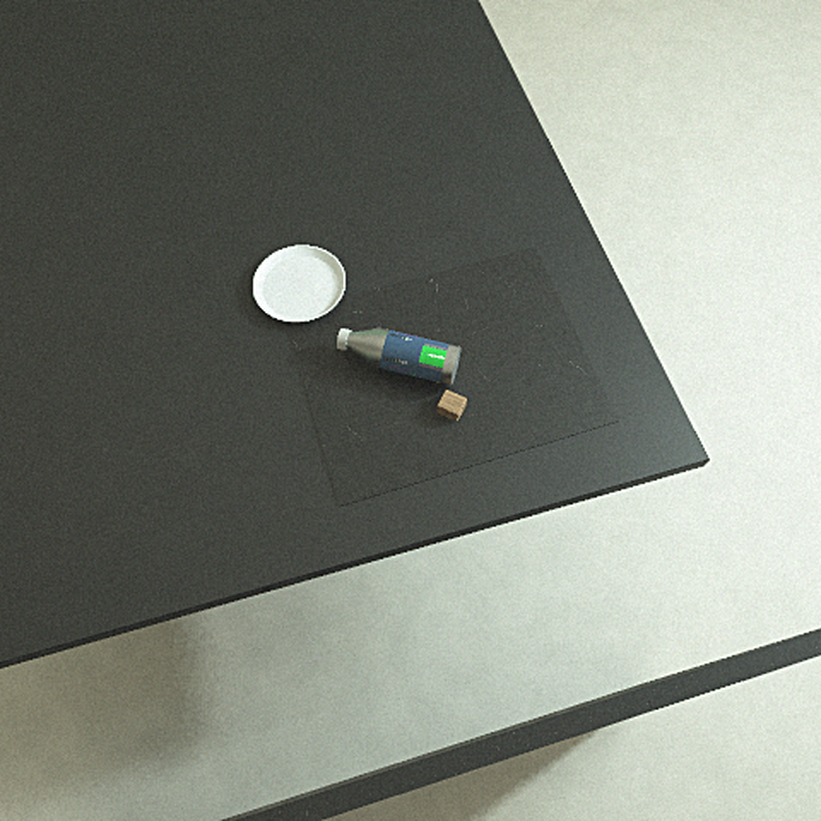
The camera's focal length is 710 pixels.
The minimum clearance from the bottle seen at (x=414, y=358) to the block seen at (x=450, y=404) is 0.3 inches.
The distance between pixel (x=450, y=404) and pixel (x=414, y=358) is 3.2 inches.
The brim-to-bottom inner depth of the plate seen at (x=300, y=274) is 0.4 inches.
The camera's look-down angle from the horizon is 64 degrees.
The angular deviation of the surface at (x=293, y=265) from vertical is 89 degrees.
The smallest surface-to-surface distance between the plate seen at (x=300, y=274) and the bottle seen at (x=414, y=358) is 2.0 inches.
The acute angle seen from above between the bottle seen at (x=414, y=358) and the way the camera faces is 72 degrees.
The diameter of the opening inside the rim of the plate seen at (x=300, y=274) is 5.4 inches.
